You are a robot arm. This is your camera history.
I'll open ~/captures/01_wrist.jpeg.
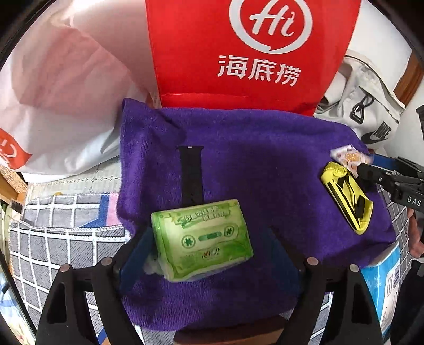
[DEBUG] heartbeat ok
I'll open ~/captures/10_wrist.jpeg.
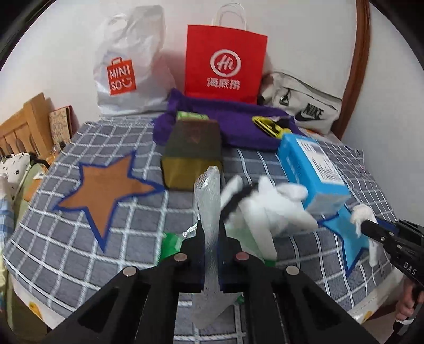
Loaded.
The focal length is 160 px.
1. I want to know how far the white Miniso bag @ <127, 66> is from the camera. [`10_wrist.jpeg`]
11.1 inches
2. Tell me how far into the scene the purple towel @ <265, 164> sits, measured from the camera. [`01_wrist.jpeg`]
7.2 inches
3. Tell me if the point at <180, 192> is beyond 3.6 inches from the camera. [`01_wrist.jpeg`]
yes
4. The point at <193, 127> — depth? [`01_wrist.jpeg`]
7.2 inches
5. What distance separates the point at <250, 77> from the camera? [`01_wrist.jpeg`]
5.7 inches
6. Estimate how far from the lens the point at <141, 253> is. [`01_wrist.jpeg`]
3.3 inches
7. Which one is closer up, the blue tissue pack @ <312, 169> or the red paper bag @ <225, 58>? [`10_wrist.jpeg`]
the blue tissue pack
